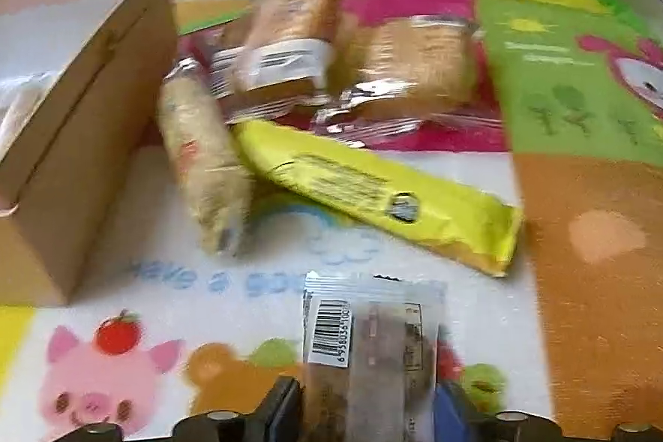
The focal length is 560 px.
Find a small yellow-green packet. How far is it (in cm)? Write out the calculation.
Pixel: (463, 224)
Edge pixels: (362, 220), (387, 159)
Span in the image = √((387 - 362)² + (220 - 159)²) = 66 px
Actual span ≈ 2.6 cm
Depth = focal length × actual span / span in the image = 560 × 2.6 / 66 = 22.1 cm
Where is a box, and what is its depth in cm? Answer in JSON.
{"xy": [9, 234], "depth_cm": 16.3}
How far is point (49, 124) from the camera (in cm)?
18.1
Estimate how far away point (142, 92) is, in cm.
26.6
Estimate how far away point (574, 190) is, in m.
0.234
